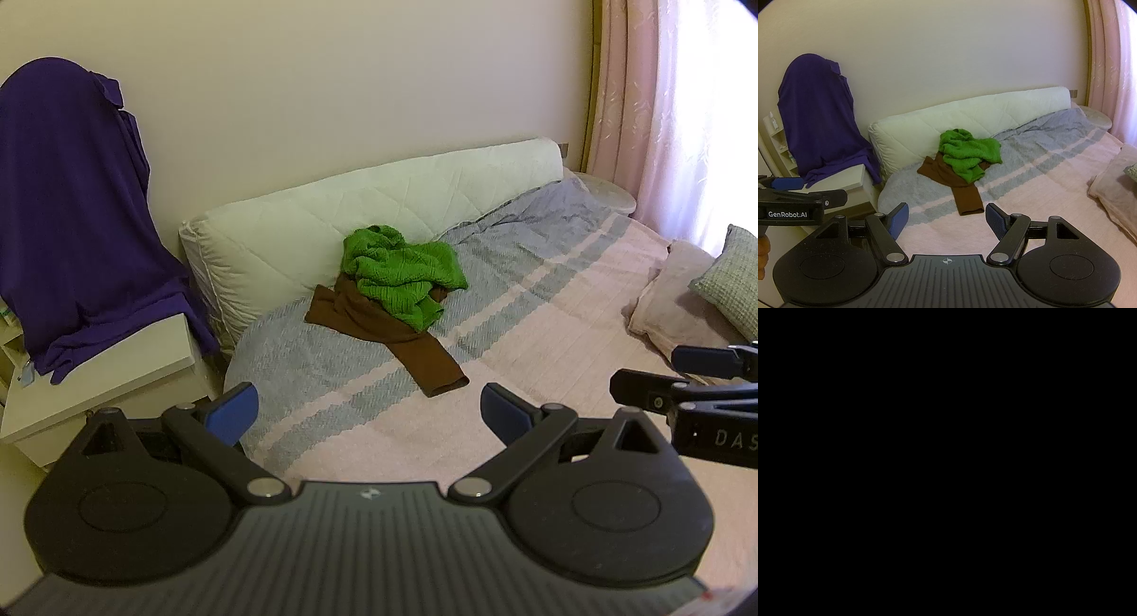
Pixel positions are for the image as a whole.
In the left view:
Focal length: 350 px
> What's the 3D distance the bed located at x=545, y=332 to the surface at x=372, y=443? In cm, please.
49.0 centimetres
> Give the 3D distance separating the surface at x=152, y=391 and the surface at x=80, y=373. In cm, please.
22.3 centimetres
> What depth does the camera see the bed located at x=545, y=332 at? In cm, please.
79.1 centimetres
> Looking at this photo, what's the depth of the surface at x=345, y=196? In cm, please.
88.6 centimetres
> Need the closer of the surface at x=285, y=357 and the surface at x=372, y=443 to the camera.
the surface at x=372, y=443
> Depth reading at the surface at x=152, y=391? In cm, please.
65.8 centimetres
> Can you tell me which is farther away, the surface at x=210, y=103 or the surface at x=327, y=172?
the surface at x=327, y=172
